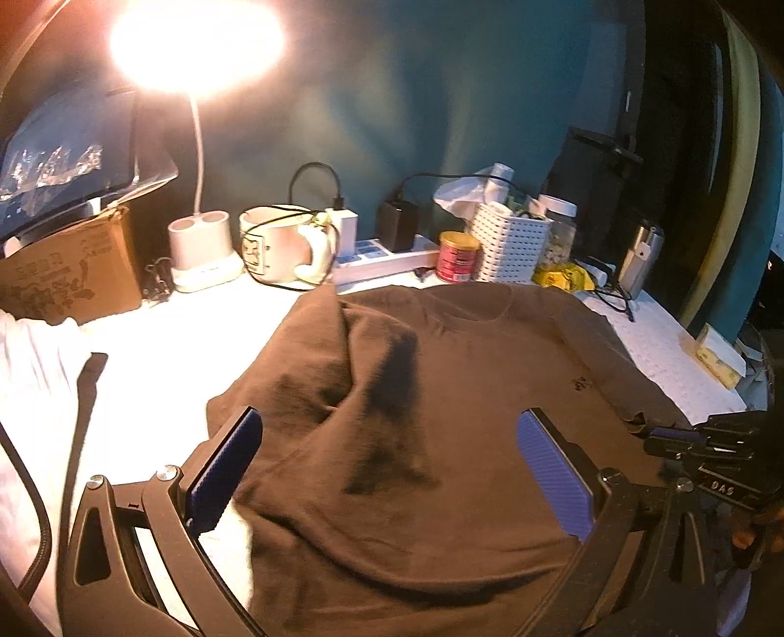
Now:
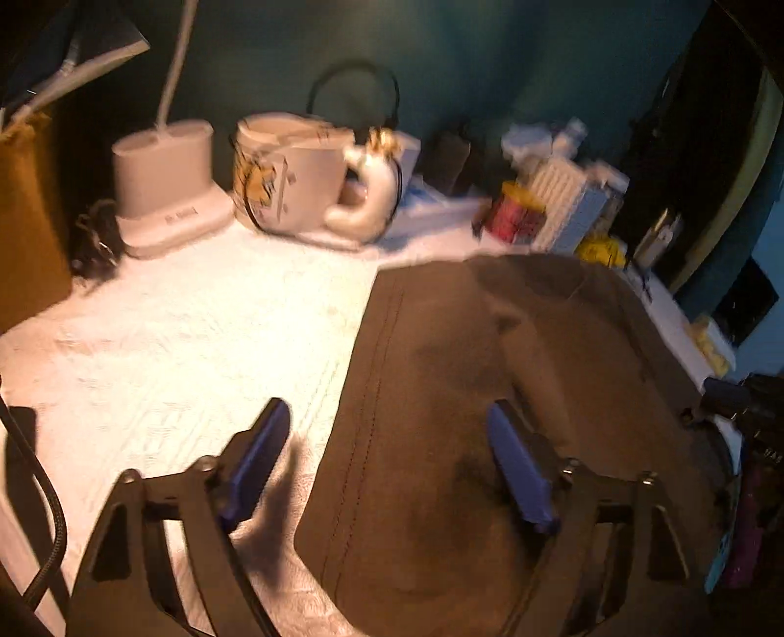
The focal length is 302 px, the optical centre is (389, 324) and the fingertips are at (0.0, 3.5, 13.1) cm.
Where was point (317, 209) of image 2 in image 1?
[289, 267]
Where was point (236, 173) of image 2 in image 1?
[242, 243]
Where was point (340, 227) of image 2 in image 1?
[304, 279]
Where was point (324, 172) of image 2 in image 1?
[288, 243]
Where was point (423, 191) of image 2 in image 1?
[375, 248]
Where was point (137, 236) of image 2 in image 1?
[183, 280]
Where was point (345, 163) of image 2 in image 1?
[301, 236]
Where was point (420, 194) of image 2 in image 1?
[371, 251]
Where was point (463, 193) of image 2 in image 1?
[409, 244]
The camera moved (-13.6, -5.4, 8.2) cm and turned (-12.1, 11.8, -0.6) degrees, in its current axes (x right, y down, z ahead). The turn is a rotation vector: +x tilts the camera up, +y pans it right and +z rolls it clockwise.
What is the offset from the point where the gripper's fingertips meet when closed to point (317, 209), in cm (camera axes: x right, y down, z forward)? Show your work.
In image 1: (289, 267)
Lens distortion: small
With the camera's turn undone = (289, 267) rotated by (12.1, -11.8, 0.6) degrees = (204, 185)
Parallax in x = 204 - 317 = -113 px
Pixels from centre = 204 - 389 = -185 px
Depth = (focal length × move right - pixels from centre × move ahead) / parallax = (302 × (-13.6) - (-185) × 8.2) / (-113) = (-4107.2 - (-1517)) / (-113) = -2590.2 / (-113) = 22.9 cm
Right of the camera ≈ -5.9 cm
Down from the camera ≈ -9.4 cm
From the fingertips = (right, down, depth) - fingertips = (-5.9, -9.4, 22.9) - (0.0, 3.5, 13.1) = (-5.9, -12.9, 9.8) cm
Would the fingertips close on that exact spot? no
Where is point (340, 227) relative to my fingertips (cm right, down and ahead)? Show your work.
In image 1: (304, 279)
Lens distortion: small
With the camera's turn undone = (304, 279) rotated by (12.1, -11.8, 0.6) degrees = (225, 202)
Parallax in x = 225 - 340 = -115 px
Pixels from centre = 225 - 389 = -164 px
Depth = (focal length × move right - pixels from centre × move ahead) / parallax = (302 × (-13.6) - (-164) × 8.2) / (-115) = (-4107.2 - (-1344.8)) / (-115) = -2762.4 / (-115) = 24.0 cm
Right of the camera ≈ -4.1 cm
Down from the camera ≈ -8.1 cm
From the fingertips = (right, down, depth) - fingertips = (-4.1, -8.1, 24.0) - (0.0, 3.5, 13.1) = (-4.1, -11.6, 10.9) cm
Would the fingertips close on that exact spot? no
